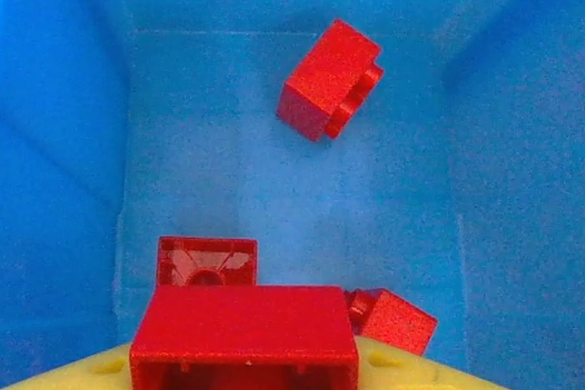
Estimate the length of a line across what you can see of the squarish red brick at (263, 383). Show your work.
Real size ≈ 3.0 cm
Edge pixels: (132, 383), (357, 383)
Size in pixels = 357 - 132 = 225 px
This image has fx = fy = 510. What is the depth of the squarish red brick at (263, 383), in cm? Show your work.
Depth = focal length * real size / size in pixels = 510 * 3.0 / 225 = 6.8 cm
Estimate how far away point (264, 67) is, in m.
0.201
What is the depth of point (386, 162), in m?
0.194
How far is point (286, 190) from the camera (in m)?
0.190
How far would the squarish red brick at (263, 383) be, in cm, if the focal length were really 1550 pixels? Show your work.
Depth = focal length * real size / size in pixels = 1550 * 3.0 / 225 = 20.7 cm
